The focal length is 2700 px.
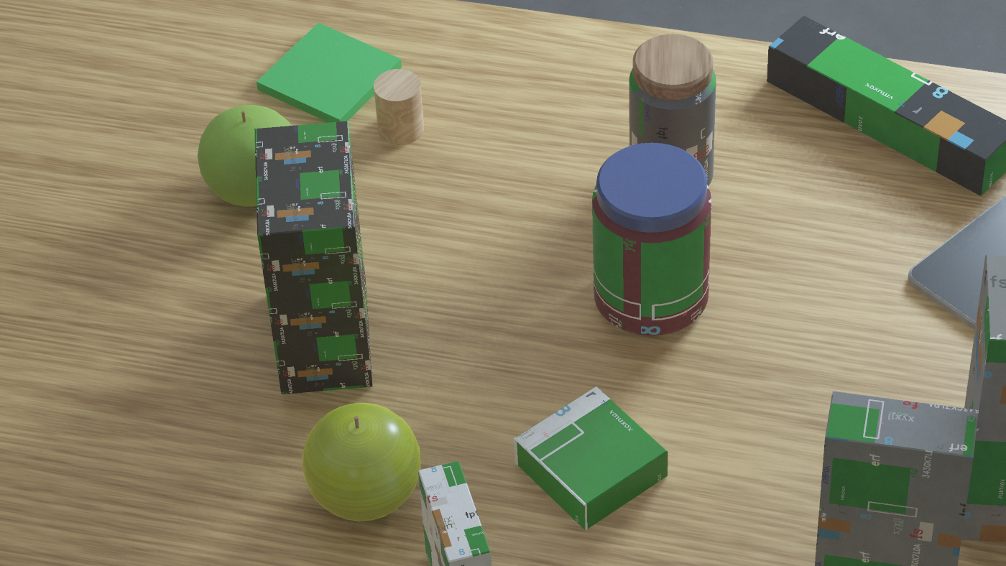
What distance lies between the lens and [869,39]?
11.311 ft

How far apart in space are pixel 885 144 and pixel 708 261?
218mm

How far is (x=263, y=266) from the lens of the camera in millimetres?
1796

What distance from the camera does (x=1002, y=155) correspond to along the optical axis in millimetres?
1992

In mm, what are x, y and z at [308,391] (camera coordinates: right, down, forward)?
(-136, 76, 1893)

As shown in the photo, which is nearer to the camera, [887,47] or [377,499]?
[377,499]

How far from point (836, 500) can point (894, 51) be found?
6.029ft

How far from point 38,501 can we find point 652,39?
1.790ft

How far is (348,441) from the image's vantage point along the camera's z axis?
1.770 meters

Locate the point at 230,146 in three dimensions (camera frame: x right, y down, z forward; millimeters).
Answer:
(-199, -100, 1971)

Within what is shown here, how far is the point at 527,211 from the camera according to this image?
6.581ft

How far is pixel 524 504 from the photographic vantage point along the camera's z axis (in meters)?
1.820

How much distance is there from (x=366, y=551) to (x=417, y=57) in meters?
0.484

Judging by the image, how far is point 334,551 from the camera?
1799mm

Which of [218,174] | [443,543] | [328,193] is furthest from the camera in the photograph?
[218,174]

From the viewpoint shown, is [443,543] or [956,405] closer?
[443,543]

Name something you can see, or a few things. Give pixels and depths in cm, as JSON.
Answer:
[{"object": "tile", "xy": [327, 74], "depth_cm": 210.2}, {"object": "cylinder", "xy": [399, 106], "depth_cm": 202.9}]

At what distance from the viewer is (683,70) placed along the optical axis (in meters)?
1.928
